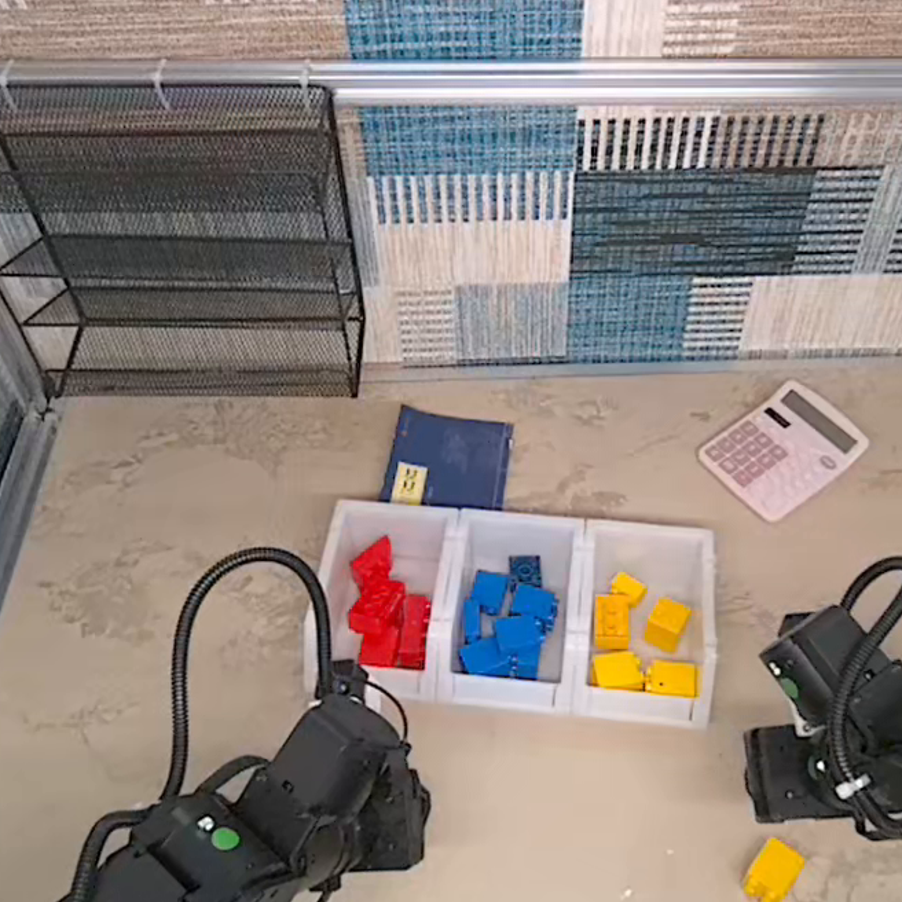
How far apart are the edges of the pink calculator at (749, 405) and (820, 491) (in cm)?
12.5
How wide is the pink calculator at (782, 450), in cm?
15.5
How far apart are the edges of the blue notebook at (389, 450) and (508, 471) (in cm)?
13.0
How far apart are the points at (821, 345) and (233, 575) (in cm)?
83.3
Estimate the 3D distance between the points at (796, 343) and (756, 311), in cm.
7.8
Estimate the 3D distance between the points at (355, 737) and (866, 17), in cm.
77.5
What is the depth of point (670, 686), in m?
0.934
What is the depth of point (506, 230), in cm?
112.4
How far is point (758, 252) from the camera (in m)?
1.157
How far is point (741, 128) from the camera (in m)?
1.037
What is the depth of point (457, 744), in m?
0.940
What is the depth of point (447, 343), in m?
1.235
